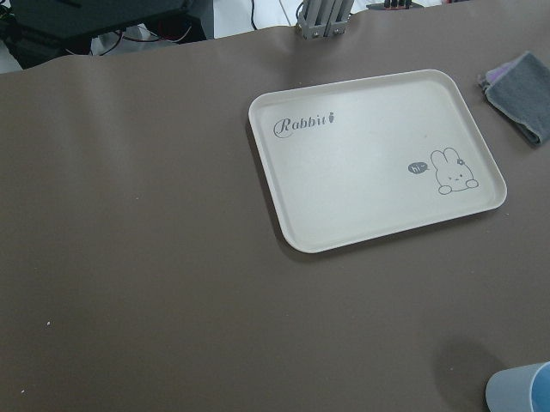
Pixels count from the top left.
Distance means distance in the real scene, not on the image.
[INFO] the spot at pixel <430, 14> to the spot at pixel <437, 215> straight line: 347 millimeters
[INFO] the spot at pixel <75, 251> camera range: 431 millimeters
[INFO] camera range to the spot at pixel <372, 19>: 614 millimeters
